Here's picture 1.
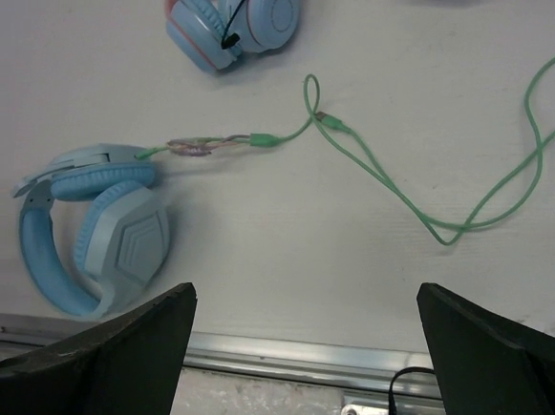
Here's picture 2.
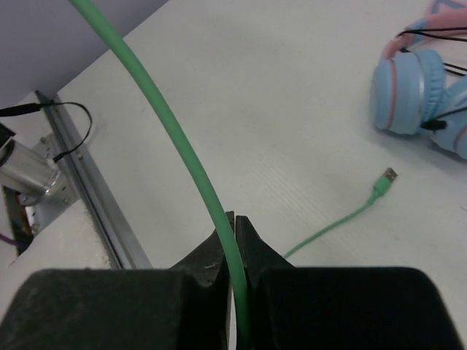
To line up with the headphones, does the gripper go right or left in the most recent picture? right
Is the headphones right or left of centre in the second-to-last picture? left
